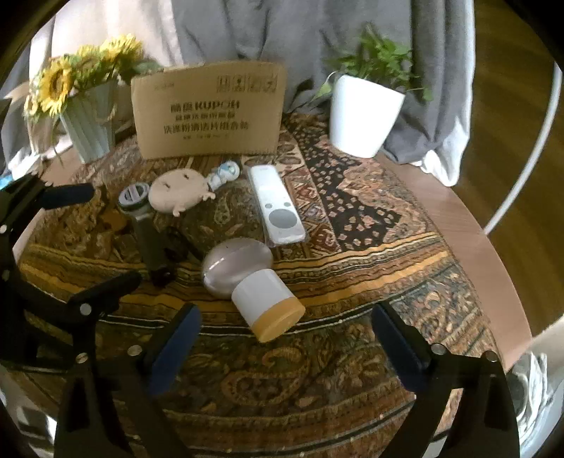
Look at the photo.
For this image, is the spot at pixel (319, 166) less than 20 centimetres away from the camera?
no
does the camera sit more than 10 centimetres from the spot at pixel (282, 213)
yes
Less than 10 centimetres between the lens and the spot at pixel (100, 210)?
no
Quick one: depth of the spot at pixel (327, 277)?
19.5 centimetres
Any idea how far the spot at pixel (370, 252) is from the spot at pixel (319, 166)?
17.5 centimetres
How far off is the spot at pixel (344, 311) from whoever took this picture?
17.3 centimetres
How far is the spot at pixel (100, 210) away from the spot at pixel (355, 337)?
33.7 centimetres
